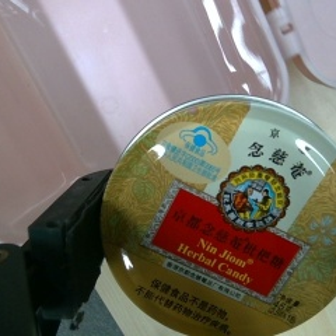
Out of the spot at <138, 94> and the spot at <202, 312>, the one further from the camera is the spot at <138, 94>.
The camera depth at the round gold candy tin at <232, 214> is 6.8 cm.
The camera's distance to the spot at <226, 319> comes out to 7.5 cm.
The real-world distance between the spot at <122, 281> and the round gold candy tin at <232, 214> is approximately 3.3 cm.
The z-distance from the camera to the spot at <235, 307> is 7.4 cm.
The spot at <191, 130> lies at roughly 6.5 cm from the camera.
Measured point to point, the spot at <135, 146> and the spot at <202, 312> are 4.4 cm apart.
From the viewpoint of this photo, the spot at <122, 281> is 7.7 cm away.
